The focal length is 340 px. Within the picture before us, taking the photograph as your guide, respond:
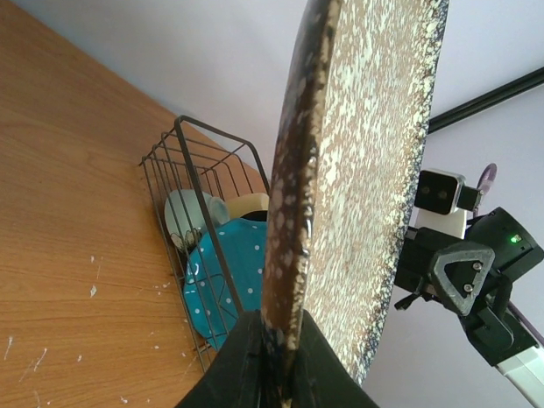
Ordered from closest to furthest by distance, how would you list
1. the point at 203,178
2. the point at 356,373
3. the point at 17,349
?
the point at 356,373 → the point at 17,349 → the point at 203,178

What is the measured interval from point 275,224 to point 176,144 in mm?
634

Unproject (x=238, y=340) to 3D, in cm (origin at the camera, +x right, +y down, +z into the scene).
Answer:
(-0.7, 2.9, 7.3)

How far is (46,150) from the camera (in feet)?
1.321

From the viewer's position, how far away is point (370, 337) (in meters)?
0.230

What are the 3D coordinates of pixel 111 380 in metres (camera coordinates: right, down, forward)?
(-0.171, 0.188, 0.359)

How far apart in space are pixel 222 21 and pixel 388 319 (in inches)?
31.60

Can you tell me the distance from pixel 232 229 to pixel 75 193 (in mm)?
206

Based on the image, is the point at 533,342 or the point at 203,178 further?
the point at 203,178

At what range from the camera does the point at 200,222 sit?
1.702 ft

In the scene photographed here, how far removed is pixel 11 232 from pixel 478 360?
0.933 metres

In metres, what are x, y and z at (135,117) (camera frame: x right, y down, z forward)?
(-0.233, -0.147, 0.581)

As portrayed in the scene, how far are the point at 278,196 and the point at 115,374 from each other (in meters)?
0.390

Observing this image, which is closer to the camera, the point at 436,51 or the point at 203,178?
the point at 436,51

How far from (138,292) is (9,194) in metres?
0.184

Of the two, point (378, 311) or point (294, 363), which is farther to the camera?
point (378, 311)

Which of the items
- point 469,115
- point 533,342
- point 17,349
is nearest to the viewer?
point 17,349

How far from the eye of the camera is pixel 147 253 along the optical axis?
0.482 meters

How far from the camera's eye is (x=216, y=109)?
72.7cm

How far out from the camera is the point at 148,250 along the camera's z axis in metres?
0.485

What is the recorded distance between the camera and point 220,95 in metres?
0.695

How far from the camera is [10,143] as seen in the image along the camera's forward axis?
14.39 inches

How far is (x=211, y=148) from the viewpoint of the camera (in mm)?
792
